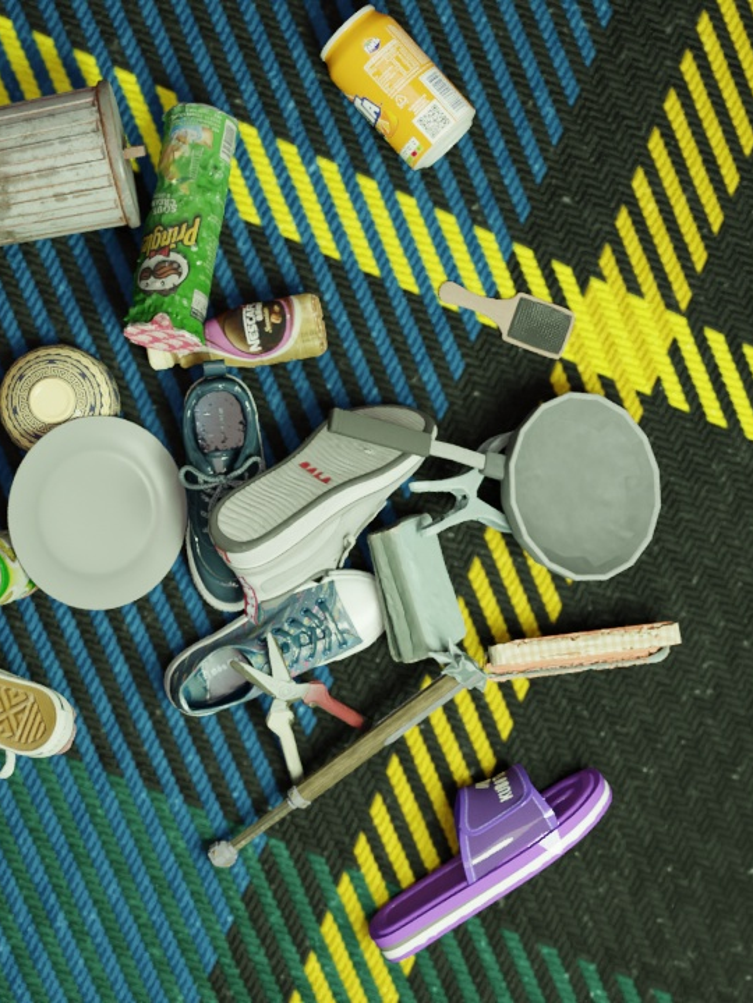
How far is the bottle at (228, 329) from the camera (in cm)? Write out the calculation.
Edge pixels: (147, 352), (324, 323)
Actual span across the line of sight ~ 16.9 cm
Apparent span = sqrt((324 - 147)**2 + (352 - 323)**2) = 179 px
Focal length ~ 1280 px
Distance from the camera = focal length * actual span / apparent span = 1280 * 16.9 / 179 = 120.8 cm
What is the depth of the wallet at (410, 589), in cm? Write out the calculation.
Edge pixels: (393, 525), (433, 655)
Actual span across the line of sight ~ 12.8 cm
Apparent span = sqrt((433 - 393)**2 + (655 - 525)**2) = 136 px
Distance from the camera = focal length * actual span / apparent span = 1280 * 12.8 / 136 = 120.5 cm
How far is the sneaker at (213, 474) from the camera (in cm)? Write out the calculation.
Edge pixels: (221, 362), (221, 611)
Actual span across the line of sight ~ 23.1 cm
Apparent span = 611 - 362 = 249 px
Distance from the camera = focal length * actual span / apparent span = 1280 * 23.1 / 249 = 118.7 cm
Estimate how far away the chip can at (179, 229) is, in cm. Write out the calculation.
Edge pixels: (200, 104), (162, 352)
Actual span across the line of sight ~ 22.9 cm
Apparent span = sqrt((200 - 162)**2 + (352 - 104)**2) = 251 px
Distance from the camera = focal length * actual span / apparent span = 1280 * 22.9 / 251 = 116.8 cm
